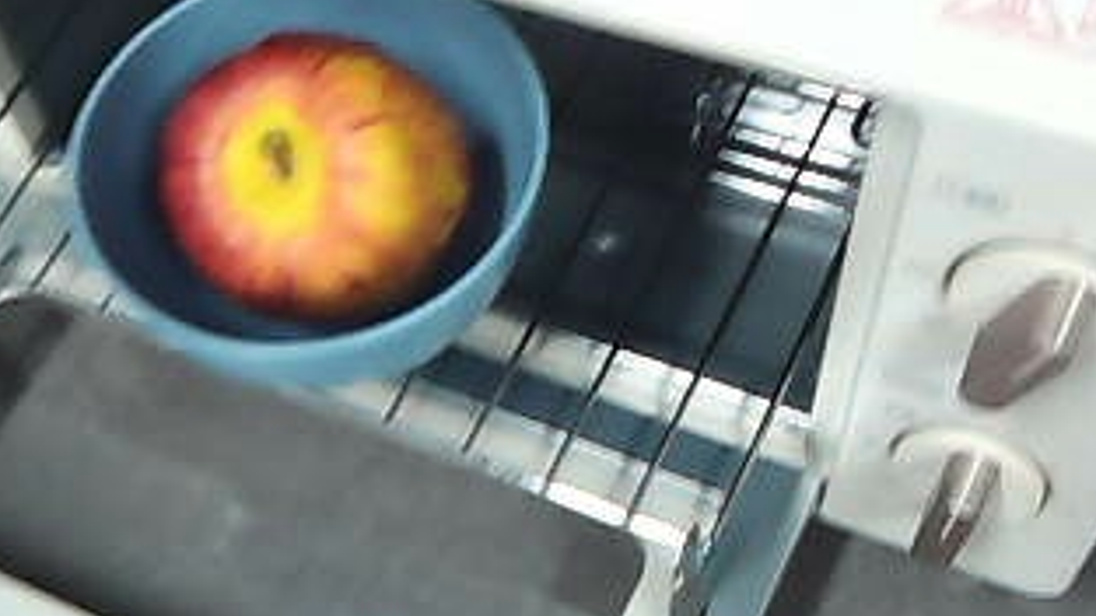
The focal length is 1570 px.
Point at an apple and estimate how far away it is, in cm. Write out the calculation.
Pixel: (309, 155)
Opposite edges: (162, 176), (470, 176)
Size in pixels = 470 - 162 = 308 px
True size ~ 7.4 cm
Distance from the camera = focal length * true size / size in pixels = 1570 * 7.4 / 308 = 37.7 cm
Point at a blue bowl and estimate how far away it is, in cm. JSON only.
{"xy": [456, 43], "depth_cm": 37.6}
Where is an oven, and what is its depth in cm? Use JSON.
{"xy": [940, 1], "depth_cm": 28.8}
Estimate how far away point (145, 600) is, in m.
0.487
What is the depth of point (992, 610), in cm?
44.4
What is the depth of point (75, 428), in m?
0.519
